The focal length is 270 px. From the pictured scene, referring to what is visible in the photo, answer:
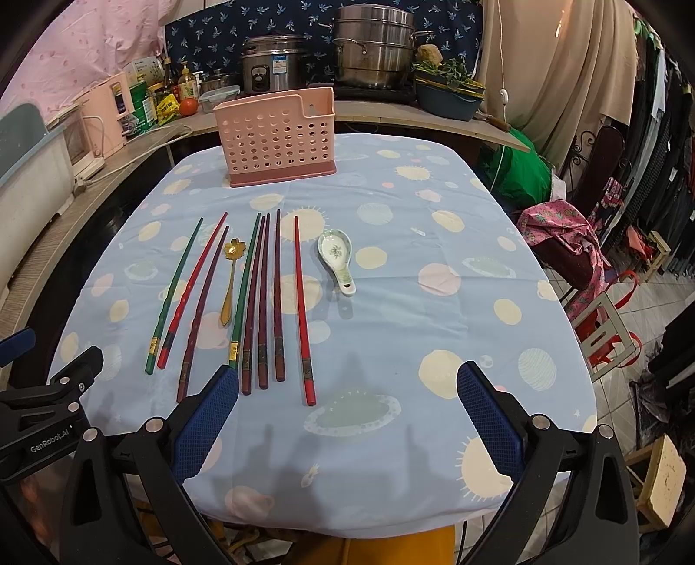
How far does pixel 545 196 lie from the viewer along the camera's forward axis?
80.6 centimetres

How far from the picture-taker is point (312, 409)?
0.646 ft

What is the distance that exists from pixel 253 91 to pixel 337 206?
2.559 ft

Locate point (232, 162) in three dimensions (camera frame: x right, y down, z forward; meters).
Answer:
(-0.192, -0.212, 0.375)

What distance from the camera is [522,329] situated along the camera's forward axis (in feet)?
0.794

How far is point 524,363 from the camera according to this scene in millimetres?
218

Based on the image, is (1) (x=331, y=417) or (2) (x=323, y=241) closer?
(1) (x=331, y=417)

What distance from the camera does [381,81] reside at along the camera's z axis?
2.219 ft

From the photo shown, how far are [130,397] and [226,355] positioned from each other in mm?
119

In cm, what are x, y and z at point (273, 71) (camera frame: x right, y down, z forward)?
(-26.0, -75.9, 66.8)

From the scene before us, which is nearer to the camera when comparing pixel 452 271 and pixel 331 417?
pixel 331 417

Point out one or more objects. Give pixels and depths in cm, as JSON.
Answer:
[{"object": "single red chopstick", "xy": [302, 313], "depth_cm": 25.1}, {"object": "white ceramic soup spoon", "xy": [337, 257], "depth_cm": 29.7}, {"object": "blue planet-print tablecloth", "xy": [391, 330], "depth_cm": 24.2}]

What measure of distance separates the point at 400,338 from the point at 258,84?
97.1 centimetres

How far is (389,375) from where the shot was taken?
0.708 ft

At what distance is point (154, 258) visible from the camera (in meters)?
0.299

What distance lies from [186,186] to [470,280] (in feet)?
1.670

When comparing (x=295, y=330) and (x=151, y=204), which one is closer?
(x=295, y=330)

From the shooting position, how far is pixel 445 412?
0.637ft
